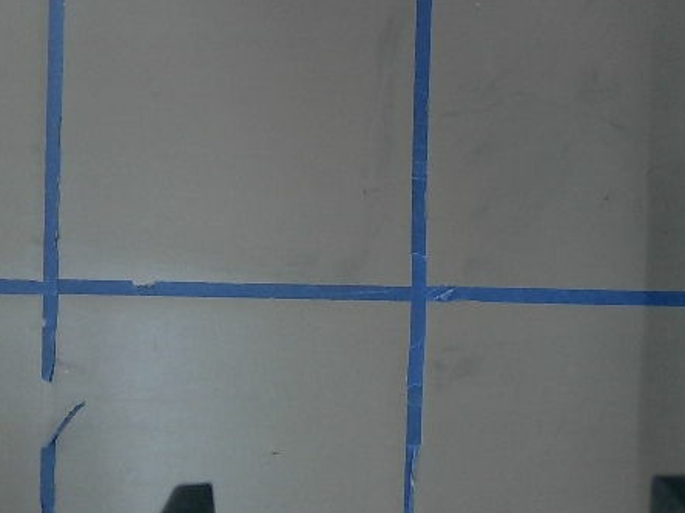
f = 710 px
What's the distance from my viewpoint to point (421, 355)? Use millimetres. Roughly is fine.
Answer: 482 millimetres
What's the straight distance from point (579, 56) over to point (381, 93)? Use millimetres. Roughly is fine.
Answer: 134 millimetres
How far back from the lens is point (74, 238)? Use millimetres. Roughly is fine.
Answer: 489 millimetres
